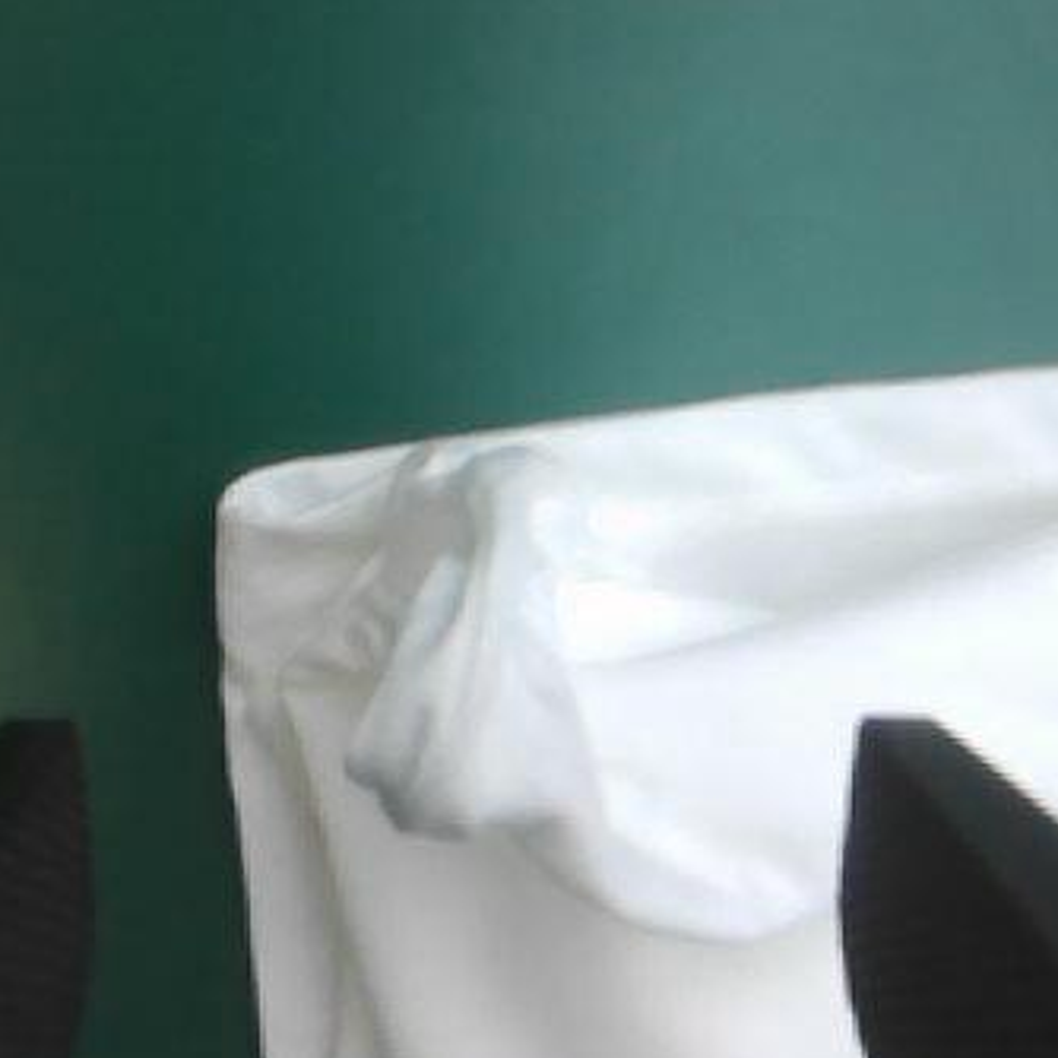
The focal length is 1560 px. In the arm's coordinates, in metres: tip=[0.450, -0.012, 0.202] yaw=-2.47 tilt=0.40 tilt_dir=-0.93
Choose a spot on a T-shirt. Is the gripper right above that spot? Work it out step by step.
T-shirt: at (733, 783)
Going straight down, the gripper lands at: (464, 655)
Offset right in the image: about 0.041 m
Offset up in the image: about -0.022 m
Image right, in the arm's axes = (cos(yaw), sin(yaw)) = (cos(-2.47), sin(-2.47)) = (-0.783, -0.622)
Image up, in the arm's axes = (-sin(yaw), cos(yaw)) = (0.622, -0.783)
Move = offset right * image right + offset up * image up = 0.041 * (-0.783, -0.622) + (-0.022) * (0.622, -0.783) = (-0.046, -0.008) m
New position = tip + move = (0.450, -0.012) + (-0.046, -0.008) = (0.404, -0.020) m
Distance to move = sqrt((-0.046)^2 + (-0.008)^2) = 0.047 m
Lined up (within 0.02 m)? 0.047 >= 0.02, so no
